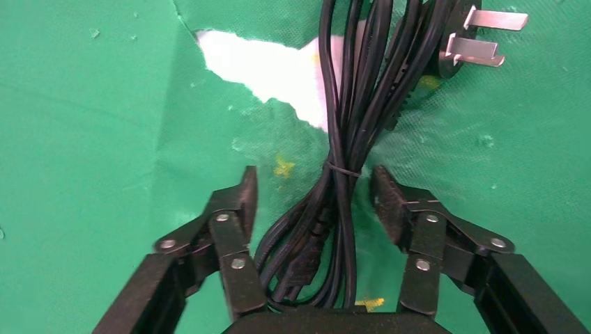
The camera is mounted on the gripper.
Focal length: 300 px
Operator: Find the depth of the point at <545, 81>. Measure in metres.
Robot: roughly 0.140 metres
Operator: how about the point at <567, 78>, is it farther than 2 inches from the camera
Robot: yes
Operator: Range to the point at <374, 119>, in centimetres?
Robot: roughly 13.8 centimetres
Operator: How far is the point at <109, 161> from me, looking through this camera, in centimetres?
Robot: roughly 21.2 centimetres
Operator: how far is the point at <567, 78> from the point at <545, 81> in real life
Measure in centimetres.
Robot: roughly 0.9 centimetres
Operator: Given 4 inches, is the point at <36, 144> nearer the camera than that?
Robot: no
